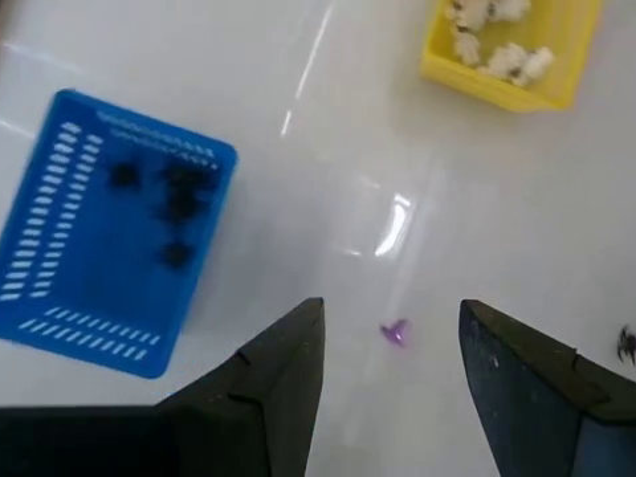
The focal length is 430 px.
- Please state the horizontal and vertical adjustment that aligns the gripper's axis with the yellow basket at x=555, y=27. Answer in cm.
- Shift 15.0 centimetres right and 10.2 centimetres up.
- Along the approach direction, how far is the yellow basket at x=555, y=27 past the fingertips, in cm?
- 28.5 centimetres.
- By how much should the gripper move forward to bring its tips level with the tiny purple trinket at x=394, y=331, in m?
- 0.199 metres ahead.
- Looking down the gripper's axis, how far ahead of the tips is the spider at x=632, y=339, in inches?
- 8.7 inches.
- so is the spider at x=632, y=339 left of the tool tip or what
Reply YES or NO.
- NO
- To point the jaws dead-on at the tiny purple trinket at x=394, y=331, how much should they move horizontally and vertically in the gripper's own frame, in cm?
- You'd move 2.0 centimetres right and 12.7 centimetres down.
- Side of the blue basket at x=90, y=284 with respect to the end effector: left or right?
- Left!
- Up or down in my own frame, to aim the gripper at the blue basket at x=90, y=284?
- You'd move down.
